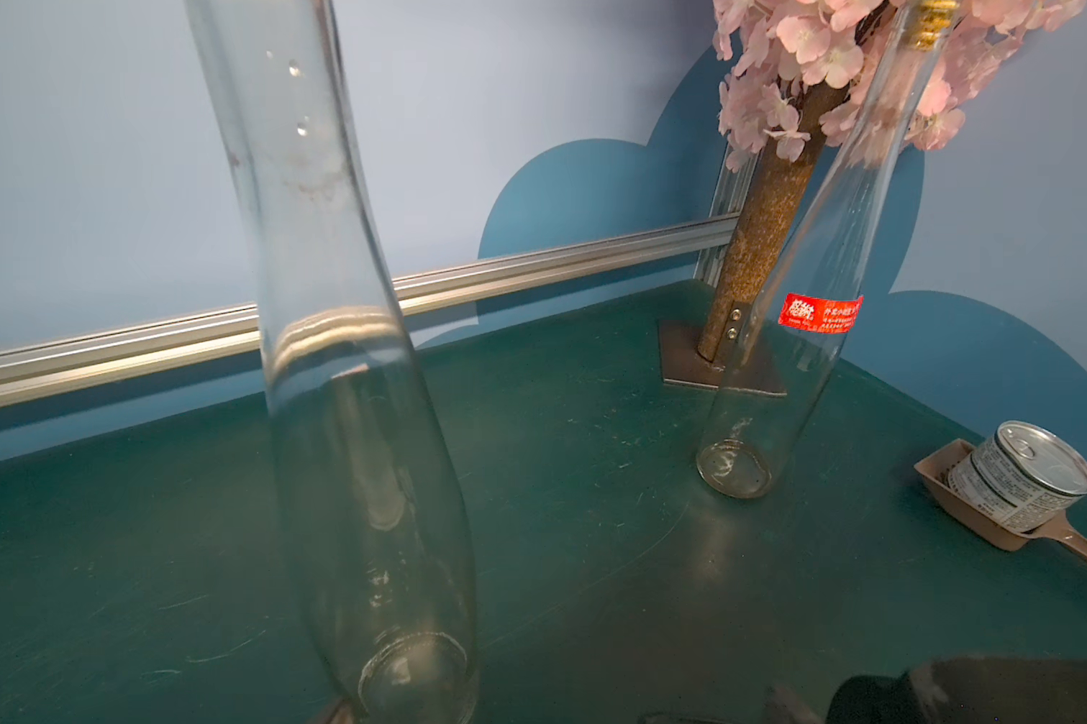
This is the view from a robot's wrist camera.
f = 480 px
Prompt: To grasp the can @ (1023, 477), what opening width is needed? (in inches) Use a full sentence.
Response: Side to side, the width of the can @ (1023, 477) is about 3.7 inches.

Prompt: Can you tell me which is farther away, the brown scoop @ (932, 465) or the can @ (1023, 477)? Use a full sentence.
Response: Comparing the brown scoop @ (932, 465) with the can @ (1023, 477), the object at greater depth is the brown scoop.

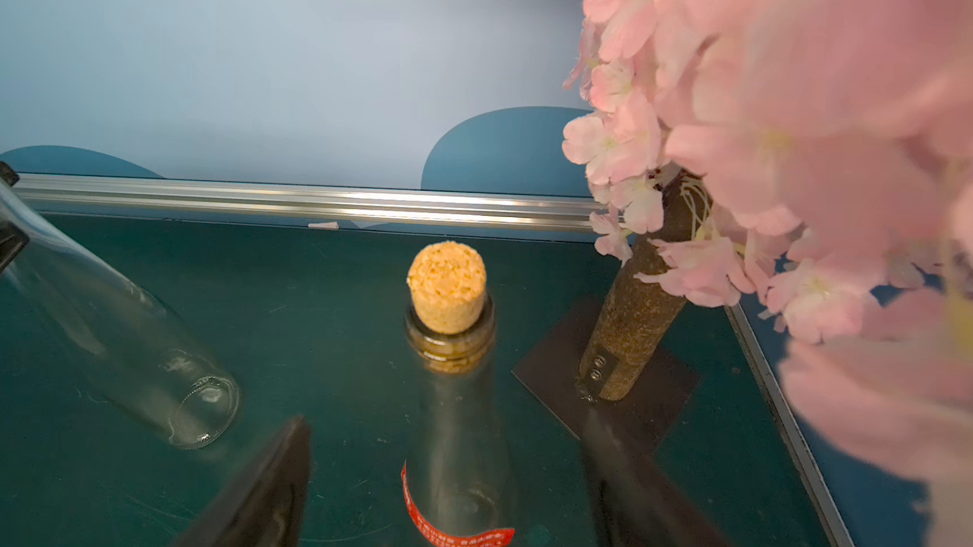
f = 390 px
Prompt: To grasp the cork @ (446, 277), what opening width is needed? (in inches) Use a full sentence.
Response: Side to side, the width of the cork @ (446, 277) is about 0.8 inches.

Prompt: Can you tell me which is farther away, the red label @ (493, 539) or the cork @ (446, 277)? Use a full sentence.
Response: Comparing the red label @ (493, 539) with the cork @ (446, 277), the object at greater depth is the red label.

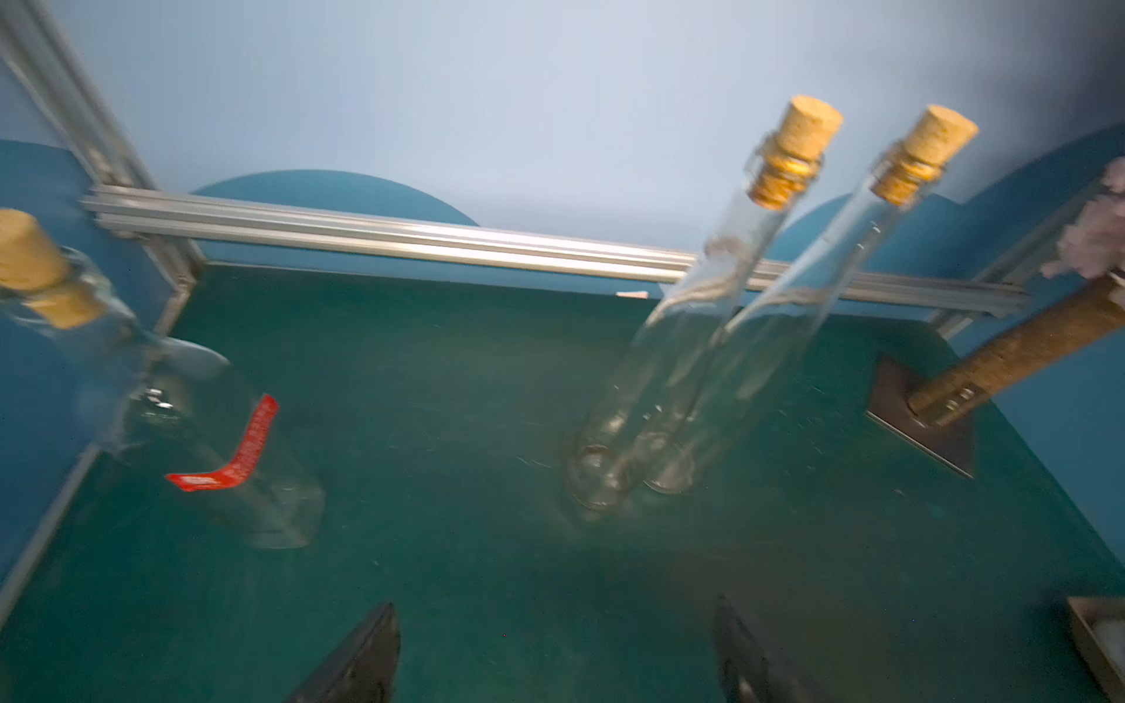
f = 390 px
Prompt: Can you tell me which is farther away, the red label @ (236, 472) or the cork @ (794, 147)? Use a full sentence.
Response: Comparing the red label @ (236, 472) with the cork @ (794, 147), the object at greater depth is the red label.

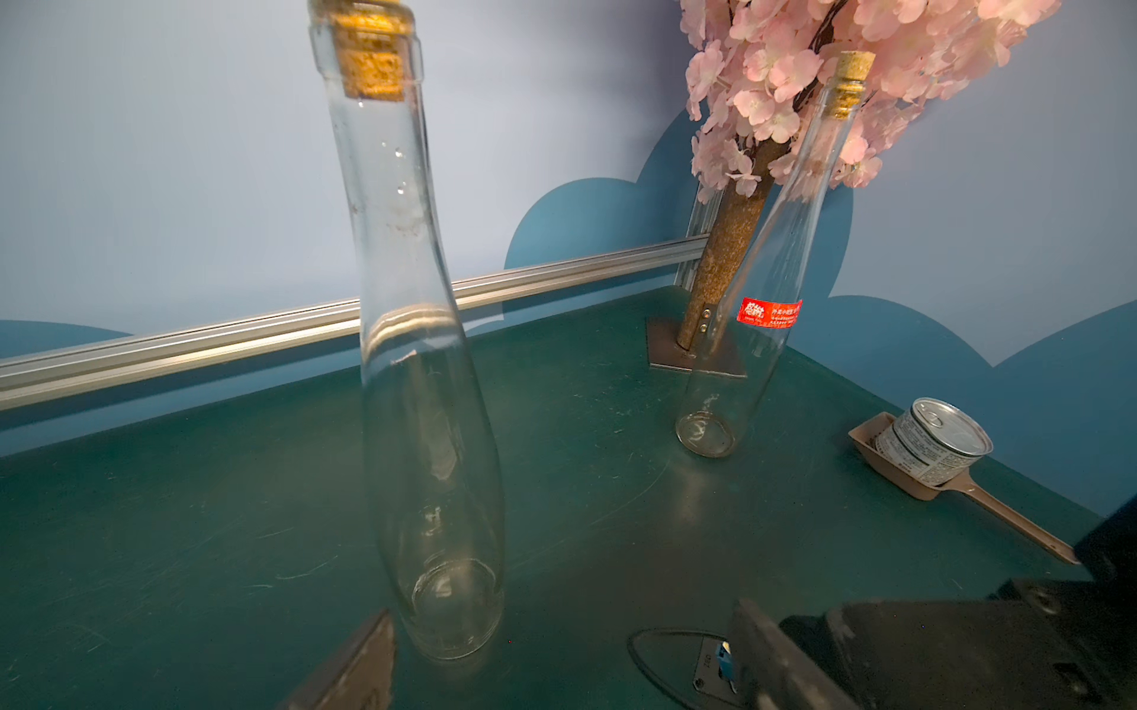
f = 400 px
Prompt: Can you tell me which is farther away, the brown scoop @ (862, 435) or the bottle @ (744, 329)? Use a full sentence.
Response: Comparing the brown scoop @ (862, 435) with the bottle @ (744, 329), the object at greater depth is the brown scoop.

